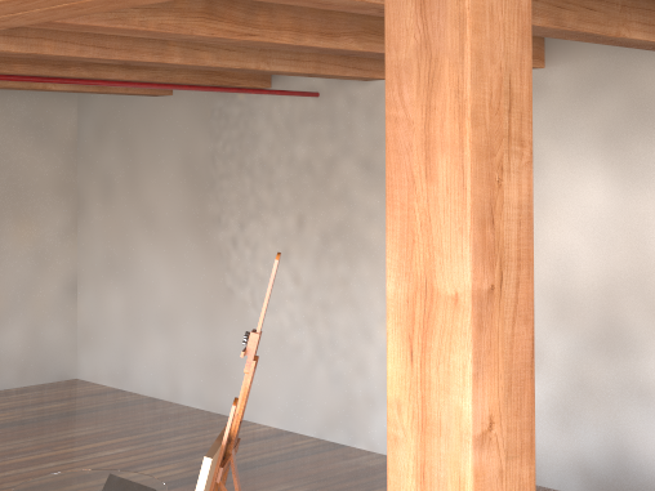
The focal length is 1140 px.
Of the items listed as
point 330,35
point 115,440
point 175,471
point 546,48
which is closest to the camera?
point 330,35

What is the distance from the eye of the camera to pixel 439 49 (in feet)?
9.99

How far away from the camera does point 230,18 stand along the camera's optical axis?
20.4 ft

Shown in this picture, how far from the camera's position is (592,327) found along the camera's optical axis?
8.34 metres

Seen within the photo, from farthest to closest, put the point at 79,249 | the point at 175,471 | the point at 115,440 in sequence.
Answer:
the point at 79,249 > the point at 115,440 > the point at 175,471

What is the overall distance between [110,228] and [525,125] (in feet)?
31.6

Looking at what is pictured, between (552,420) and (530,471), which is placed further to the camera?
(552,420)

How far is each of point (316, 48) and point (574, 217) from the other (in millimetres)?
2589

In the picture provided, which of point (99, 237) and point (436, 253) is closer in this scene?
point (436, 253)

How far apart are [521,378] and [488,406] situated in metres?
0.16

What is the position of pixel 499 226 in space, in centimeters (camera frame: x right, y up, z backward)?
(46, 5, -310)

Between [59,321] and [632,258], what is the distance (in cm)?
691

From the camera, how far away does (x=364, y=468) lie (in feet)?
30.6

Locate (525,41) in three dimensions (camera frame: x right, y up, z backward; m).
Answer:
(0.55, 0.56, -3.16)

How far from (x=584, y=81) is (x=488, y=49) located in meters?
5.43

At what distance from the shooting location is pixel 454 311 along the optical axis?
3.07 metres

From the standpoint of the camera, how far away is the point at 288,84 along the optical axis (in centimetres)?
1033

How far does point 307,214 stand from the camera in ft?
33.6

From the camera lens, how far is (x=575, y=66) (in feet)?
27.2

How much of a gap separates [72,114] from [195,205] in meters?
2.32

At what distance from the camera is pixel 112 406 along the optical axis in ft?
37.7

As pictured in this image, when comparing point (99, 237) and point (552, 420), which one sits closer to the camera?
point (552, 420)

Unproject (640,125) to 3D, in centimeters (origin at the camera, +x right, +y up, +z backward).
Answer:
(214, 83, -797)
